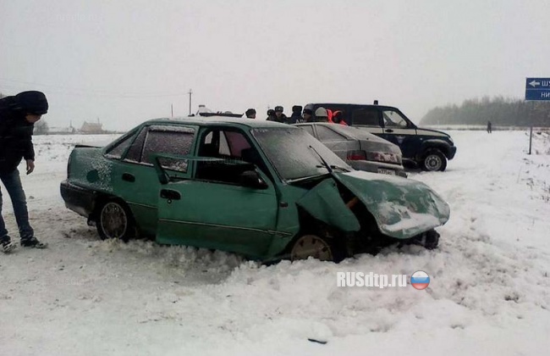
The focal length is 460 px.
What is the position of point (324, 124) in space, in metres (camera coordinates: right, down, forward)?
(1.05, -1.14, 9.71)

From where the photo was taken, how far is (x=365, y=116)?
1280 cm

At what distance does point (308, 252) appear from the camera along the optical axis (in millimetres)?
4402

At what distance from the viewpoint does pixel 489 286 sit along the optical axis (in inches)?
159

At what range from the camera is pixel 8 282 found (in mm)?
4281

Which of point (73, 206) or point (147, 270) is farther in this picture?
point (73, 206)

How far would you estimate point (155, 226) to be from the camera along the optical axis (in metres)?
5.23

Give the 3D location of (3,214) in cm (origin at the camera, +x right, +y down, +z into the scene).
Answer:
(-428, 57, 723)

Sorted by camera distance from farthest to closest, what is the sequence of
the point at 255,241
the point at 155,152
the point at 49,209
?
the point at 49,209 → the point at 155,152 → the point at 255,241

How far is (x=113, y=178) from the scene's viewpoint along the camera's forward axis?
5.59 metres

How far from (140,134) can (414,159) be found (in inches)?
364

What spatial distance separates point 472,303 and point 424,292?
0.38 meters

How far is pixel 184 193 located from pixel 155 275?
2.86ft

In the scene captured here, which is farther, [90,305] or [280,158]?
[280,158]

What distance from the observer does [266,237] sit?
175 inches

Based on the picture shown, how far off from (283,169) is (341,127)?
5307 mm

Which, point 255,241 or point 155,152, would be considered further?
point 155,152

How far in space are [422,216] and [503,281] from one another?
927 mm

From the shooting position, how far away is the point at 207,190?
15.5ft

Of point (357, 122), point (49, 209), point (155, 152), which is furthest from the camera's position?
point (357, 122)

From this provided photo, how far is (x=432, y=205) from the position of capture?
4.88m

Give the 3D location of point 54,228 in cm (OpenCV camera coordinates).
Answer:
(-309, 71, 642)

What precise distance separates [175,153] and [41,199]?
471 cm
